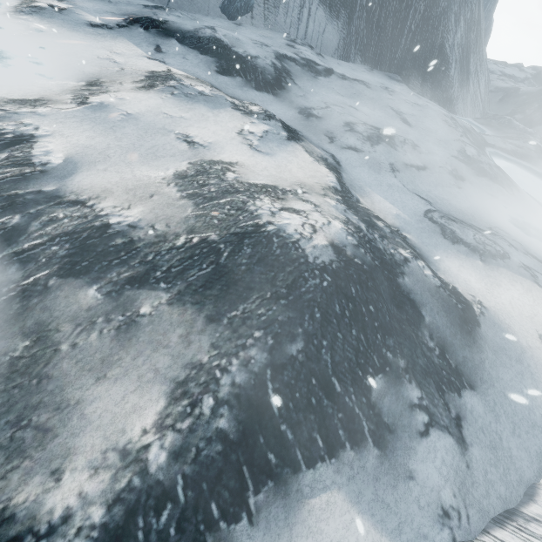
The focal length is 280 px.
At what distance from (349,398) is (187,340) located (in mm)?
1279

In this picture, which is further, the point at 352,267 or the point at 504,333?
the point at 504,333

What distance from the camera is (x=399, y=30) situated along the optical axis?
47.1 feet

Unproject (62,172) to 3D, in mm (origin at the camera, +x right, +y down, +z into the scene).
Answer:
(-2262, -1073, 3039)

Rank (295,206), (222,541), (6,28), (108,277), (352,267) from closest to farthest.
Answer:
(222,541) → (108,277) → (352,267) → (295,206) → (6,28)

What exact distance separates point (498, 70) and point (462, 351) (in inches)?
2052

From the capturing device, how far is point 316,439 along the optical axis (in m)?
1.91

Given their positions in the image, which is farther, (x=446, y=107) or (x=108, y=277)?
(x=446, y=107)

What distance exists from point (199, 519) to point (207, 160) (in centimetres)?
354

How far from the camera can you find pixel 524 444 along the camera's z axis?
2.48m

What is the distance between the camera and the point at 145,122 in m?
4.09

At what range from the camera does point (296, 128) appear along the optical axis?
6.07 meters

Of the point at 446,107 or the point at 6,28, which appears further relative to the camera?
the point at 446,107

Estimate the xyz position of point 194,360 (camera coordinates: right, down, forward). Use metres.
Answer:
(-0.53, 0.62, 1.96)

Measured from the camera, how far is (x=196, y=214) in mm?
2733

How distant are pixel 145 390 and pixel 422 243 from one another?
4.31 metres

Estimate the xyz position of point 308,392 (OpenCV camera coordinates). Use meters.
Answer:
(0.27, 0.87, 2.01)

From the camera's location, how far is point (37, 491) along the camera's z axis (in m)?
1.50

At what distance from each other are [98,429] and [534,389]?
13.2 feet

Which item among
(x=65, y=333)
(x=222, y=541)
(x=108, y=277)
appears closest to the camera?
(x=222, y=541)

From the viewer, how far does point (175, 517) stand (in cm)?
152

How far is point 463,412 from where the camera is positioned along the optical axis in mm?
2434

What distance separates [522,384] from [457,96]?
18607 mm
